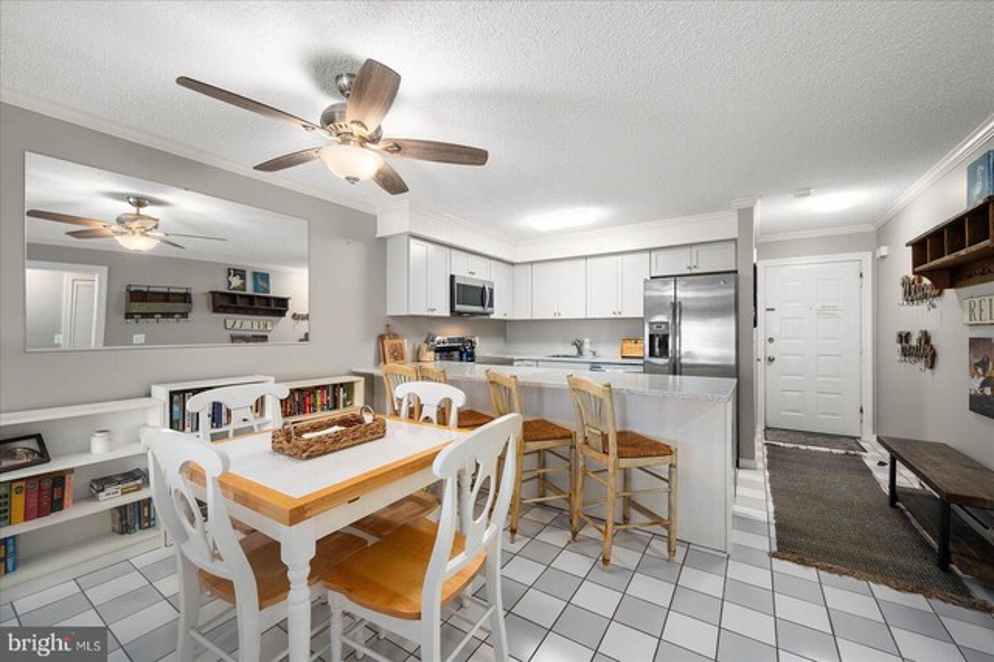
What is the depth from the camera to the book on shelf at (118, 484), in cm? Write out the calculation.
Edge pixels: (90, 491), (147, 477)
Real size parallel to the image plane ≈ 33.6 cm
Size in pixels = sqrt((147 - 90)^2 + (491 - 477)^2) = 59 px
Focal length ≈ 410 px
Distance from the camera = focal length * real size / size in pixels = 410 * 33.6 / 59 = 233.5 cm
